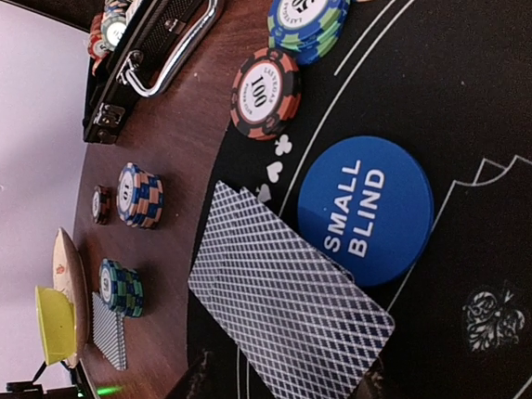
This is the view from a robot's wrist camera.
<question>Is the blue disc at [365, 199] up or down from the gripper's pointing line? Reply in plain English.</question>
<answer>In the tool frame, the vertical direction toward the blue disc at [365, 199] is up.</answer>
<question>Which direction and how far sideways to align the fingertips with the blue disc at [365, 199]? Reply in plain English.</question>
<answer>Roughly 0.025 m to the right for the blue disc at [365, 199].</answer>
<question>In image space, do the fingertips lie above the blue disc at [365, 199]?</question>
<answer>No.</answer>
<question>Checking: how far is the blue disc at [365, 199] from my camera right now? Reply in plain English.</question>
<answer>About 0.096 m from the camera.</answer>
